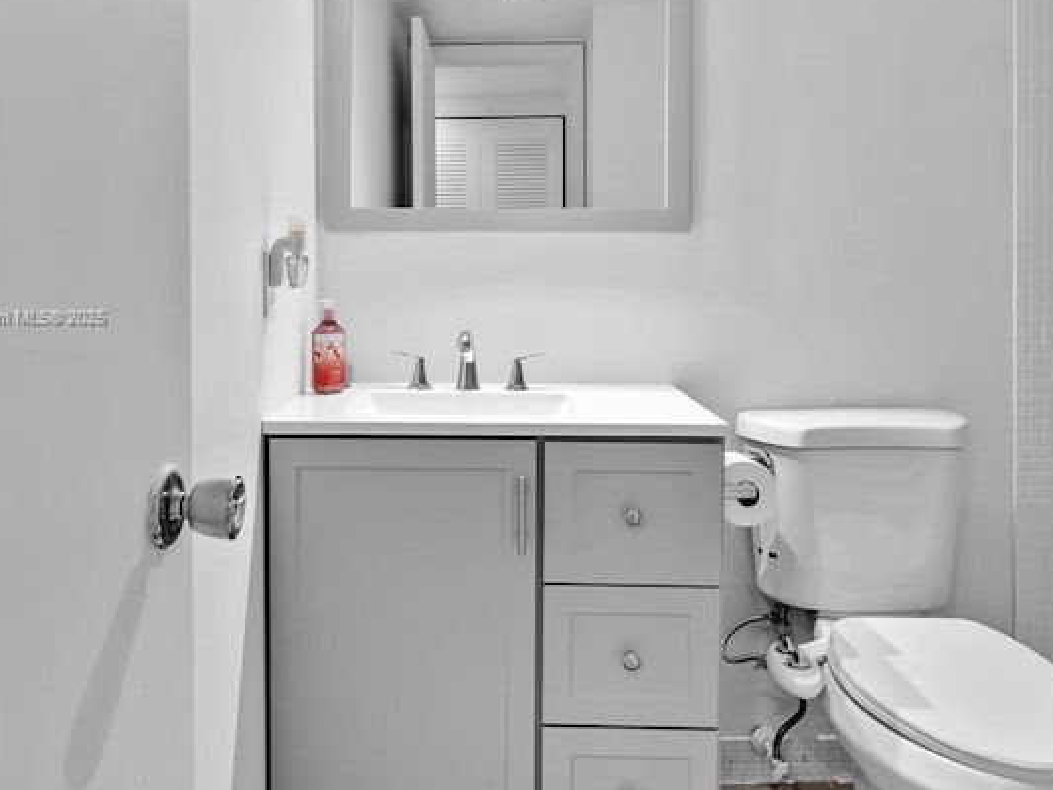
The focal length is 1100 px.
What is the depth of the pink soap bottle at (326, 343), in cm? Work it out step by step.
Opposite edges: (328, 302), (328, 395)
Actual size ≈ 20.2 cm
Size in the image = 395 − 302 = 93 px
Distance from the camera = focal length × actual size / size in the image = 1100 × 20.2 / 93 = 238.9 cm
